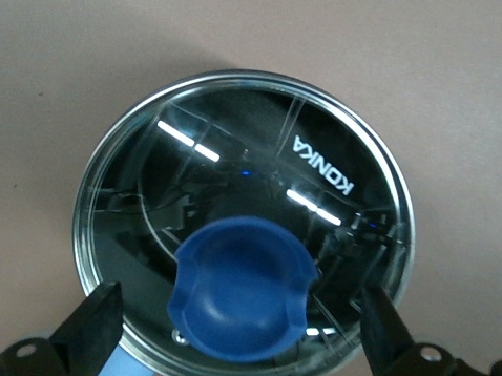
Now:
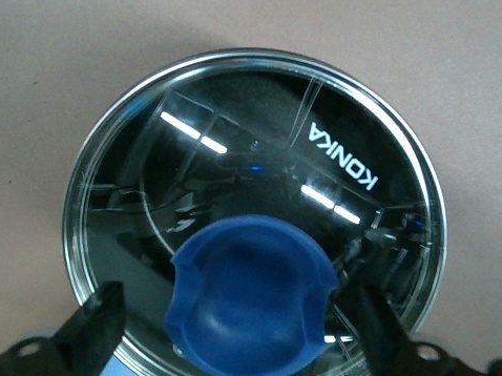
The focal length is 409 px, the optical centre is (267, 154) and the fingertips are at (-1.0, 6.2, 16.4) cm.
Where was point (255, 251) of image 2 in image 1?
[247, 247]
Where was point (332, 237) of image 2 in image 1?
[312, 236]
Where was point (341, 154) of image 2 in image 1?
[321, 164]
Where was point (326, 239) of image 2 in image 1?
[307, 238]
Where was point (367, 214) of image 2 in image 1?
[346, 216]
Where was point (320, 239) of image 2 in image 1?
[303, 238]
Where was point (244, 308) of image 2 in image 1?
[237, 297]
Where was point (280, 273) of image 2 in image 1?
[268, 267]
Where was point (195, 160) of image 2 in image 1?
[191, 165]
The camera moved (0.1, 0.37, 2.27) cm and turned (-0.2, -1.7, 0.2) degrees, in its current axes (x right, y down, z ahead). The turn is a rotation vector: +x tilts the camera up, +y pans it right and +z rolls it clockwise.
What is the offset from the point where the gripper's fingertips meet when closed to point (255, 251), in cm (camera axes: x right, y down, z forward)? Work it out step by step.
Same point in image 1: (247, 247)
Lens distortion: small
Corrected for the turn = (247, 247) rotated by (0.2, 1.7, -0.2) degrees = (259, 245)
Parallax in y = 245 - 251 = -6 px, too small to triangulate
Estimated depth ≈ 15.7 cm
Right of the camera = (x - centre x) × depth / focal length = (255 - 267) × 15.7 / 409 = -0.5 cm
Down from the camera = (y - centre y) × depth / focal length = (251 - 154) × 15.7 / 409 = 3.7 cm
From the fingertips = (right, down, depth) - fingertips = (-0.5, 3.7, 15.7) - (-1.0, 6.2, 16.4) = (0.5, -2.5, -0.7) cm
Between the fingers? no
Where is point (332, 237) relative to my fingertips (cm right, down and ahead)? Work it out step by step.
Same point in image 1: (312, 236)
Lens distortion: small
Corrected for the turn = (312, 236) rotated by (0.2, 1.7, -0.2) degrees = (325, 235)
Parallax in x = 325 - 332 = -7 px, too small to triangulate
Estimated depth ≈ 20.4 cm
Right of the camera = (x - centre x) × depth / focal length = (332 - 267) × 20.4 / 409 = 3.2 cm
Down from the camera = (y - centre y) × depth / focal length = (237 - 154) × 20.4 / 409 = 4.1 cm
From the fingertips = (right, down, depth) - fingertips = (3.2, 4.1, 20.4) - (-1.0, 6.2, 16.4) = (4.2, -2.1, 4.0) cm
Between the fingers? no
